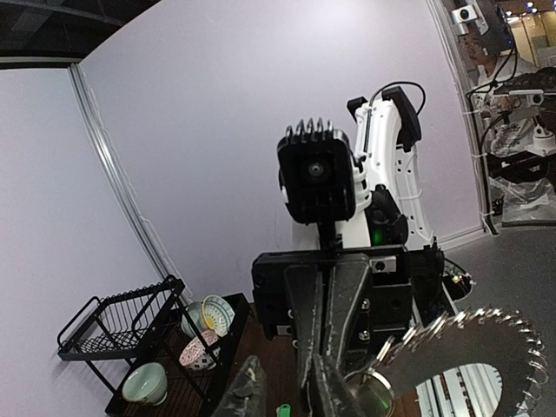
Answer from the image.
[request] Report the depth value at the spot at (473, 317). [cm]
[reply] 8.6 cm
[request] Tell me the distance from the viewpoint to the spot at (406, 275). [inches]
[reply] 6.6 in
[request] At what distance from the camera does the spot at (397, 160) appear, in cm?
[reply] 47.2 cm
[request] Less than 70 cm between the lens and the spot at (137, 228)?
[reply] No
